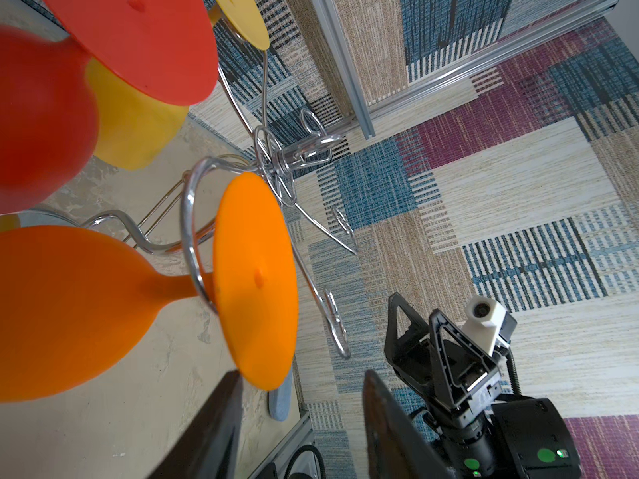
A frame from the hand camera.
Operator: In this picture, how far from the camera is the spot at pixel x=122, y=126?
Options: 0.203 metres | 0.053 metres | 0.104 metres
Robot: 0.203 metres
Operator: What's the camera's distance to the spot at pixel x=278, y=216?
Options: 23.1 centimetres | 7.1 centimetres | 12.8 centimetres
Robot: 12.8 centimetres
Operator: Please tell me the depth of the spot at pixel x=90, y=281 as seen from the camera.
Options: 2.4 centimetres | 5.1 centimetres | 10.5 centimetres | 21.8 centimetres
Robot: 10.5 centimetres
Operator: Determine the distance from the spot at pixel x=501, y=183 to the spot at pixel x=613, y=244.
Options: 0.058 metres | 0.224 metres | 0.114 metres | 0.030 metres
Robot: 0.224 metres
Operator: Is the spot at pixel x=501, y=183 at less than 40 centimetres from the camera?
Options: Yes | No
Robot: No
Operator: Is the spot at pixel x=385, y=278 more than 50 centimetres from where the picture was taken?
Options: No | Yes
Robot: Yes
